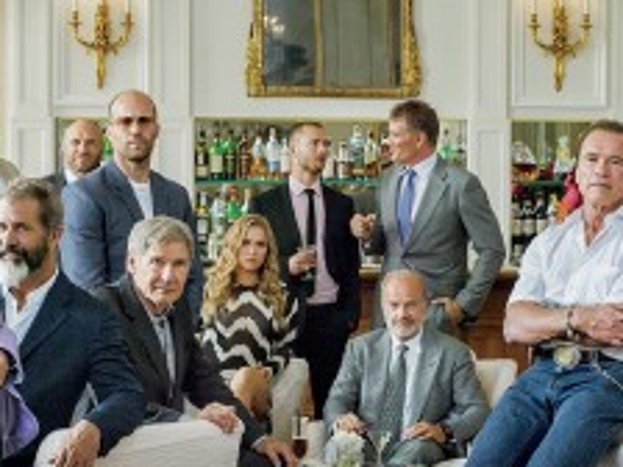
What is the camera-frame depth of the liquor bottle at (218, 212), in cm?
1292.2
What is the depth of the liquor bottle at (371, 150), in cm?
1303.9
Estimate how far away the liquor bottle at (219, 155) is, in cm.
1301.6
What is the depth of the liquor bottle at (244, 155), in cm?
1306.2
